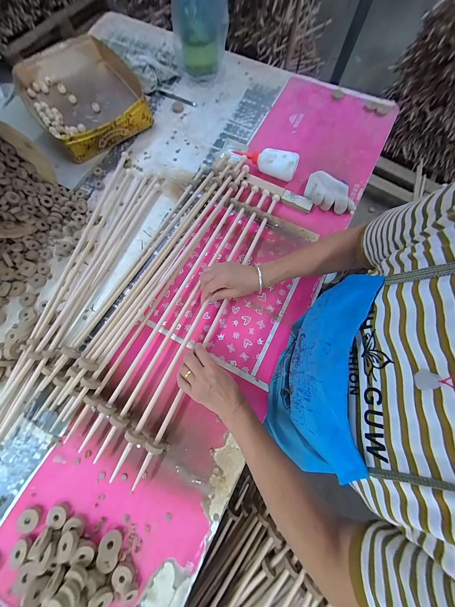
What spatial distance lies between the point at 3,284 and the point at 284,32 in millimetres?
1549

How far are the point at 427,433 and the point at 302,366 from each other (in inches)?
6.29

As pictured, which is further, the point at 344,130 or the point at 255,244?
the point at 344,130

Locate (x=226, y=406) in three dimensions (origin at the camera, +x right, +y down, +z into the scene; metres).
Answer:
(-0.001, 0.185, 0.361)

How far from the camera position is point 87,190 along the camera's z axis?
0.565 m

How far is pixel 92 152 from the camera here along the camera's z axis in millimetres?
562

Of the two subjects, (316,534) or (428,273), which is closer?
(428,273)

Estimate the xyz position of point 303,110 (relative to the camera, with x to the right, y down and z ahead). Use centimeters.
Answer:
(22.9, -57.7, 60.1)

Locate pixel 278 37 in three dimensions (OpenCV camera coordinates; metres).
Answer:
(0.223, -1.169, 0.883)

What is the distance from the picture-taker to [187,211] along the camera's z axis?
0.539m

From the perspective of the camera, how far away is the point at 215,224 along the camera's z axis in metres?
0.535

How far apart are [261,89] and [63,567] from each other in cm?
120.3

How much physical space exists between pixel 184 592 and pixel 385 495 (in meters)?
0.415

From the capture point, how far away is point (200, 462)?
38.9cm

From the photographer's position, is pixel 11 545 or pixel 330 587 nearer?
pixel 330 587

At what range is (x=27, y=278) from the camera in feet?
1.621

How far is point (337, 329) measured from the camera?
251 mm

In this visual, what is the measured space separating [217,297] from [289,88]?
70.2 cm

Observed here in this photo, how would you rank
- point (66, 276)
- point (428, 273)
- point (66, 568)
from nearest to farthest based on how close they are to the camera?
point (428, 273) < point (66, 568) < point (66, 276)

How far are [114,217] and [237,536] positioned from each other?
2.876 feet

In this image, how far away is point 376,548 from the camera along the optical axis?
0.192 m

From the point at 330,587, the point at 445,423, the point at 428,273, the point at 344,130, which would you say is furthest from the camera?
the point at 344,130

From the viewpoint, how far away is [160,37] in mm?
688
